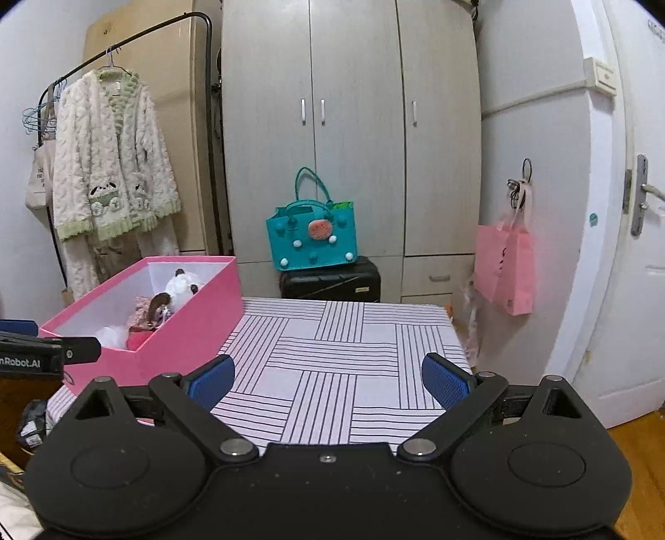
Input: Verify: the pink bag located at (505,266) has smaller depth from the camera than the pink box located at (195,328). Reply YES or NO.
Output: NO.
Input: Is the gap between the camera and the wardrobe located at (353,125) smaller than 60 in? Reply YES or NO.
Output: YES.
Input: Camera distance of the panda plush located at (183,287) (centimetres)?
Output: 44.4
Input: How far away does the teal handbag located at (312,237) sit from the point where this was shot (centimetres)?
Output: 99.7
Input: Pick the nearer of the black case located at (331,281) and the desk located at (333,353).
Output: desk
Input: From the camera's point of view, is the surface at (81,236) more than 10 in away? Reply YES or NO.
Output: YES.
